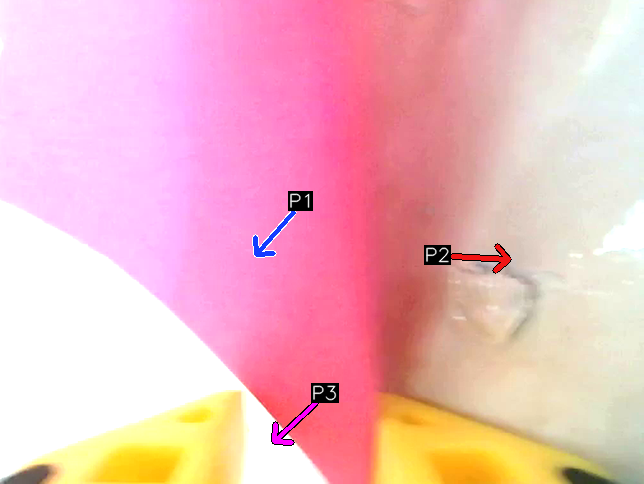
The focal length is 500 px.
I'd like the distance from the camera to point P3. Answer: about 12 cm
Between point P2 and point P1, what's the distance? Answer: about 6 cm
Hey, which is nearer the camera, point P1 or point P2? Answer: point P2
